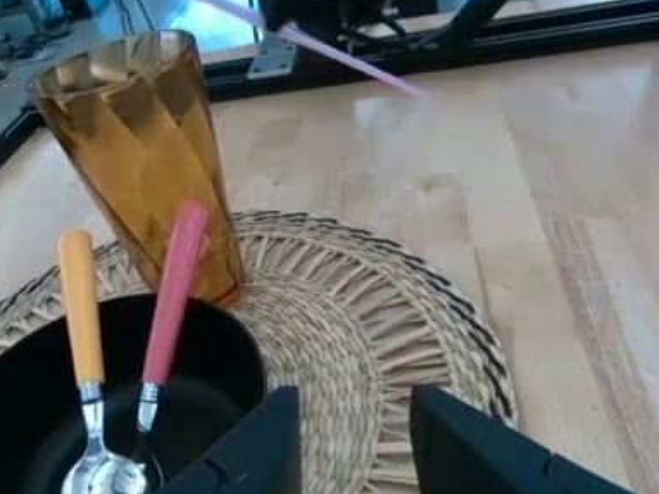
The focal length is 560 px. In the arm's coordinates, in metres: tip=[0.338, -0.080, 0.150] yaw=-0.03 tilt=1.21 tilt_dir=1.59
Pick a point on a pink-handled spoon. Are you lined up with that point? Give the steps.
Pink-handled spoon: at (163, 318)
Where the gripper would land if it went straight down: below the image
Gap right in the image ~ -0.093 m
Gap up in the image ~ 0.138 m
Image right, in the arm's axes = (cos(yaw), sin(yaw)) = (cos(-0.03), sin(-0.03)) = (1.000, -0.030)
Image up, in the arm's axes = (-sin(yaw), cos(yaw)) = (0.030, 1.000)
Move = gap right * image right + gap up * image up = -0.093 * (1.000, -0.030) + 0.138 * (0.030, 1.000) = (-0.089, 0.141) m
Goal = tip + move = (0.338, -0.080) + (-0.089, 0.141) = (0.249, 0.061) m
Distance to move = sqrt((-0.089)**2 + 0.141**2) = 0.167 m
Lined up (within 0.02 m)? 0.167 >= 0.02, so no
